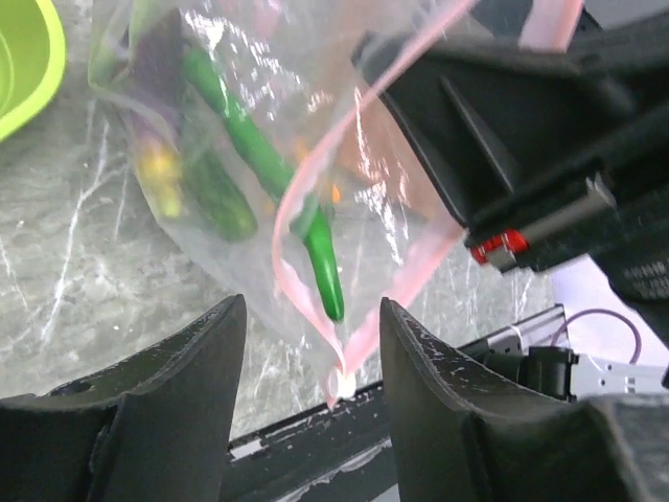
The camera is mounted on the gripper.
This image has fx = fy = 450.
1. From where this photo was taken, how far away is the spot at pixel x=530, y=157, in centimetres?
I'd estimate 15.2 centimetres.
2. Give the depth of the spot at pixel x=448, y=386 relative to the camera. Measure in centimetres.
Maybe 7.8 centimetres.
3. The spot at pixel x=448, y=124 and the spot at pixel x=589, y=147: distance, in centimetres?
Approximately 4.8 centimetres.
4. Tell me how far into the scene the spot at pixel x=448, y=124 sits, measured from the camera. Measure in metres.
It's 0.164 metres away.
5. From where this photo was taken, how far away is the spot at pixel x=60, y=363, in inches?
It's 12.5 inches away.
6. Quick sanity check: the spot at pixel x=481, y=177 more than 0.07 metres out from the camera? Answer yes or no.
Yes
